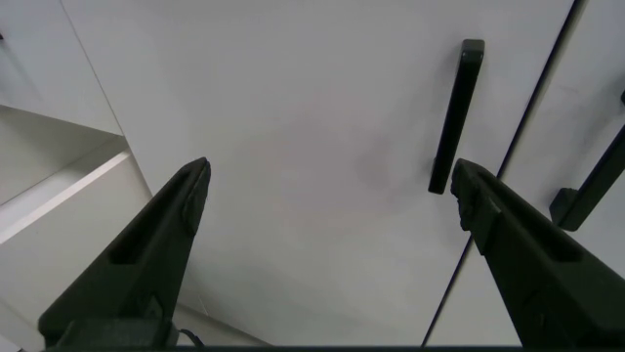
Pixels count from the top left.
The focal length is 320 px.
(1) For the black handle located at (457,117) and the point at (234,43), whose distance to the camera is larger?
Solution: point at (234,43)
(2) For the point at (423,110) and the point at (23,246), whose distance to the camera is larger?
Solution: point at (23,246)
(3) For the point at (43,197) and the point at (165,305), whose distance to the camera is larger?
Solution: point at (43,197)
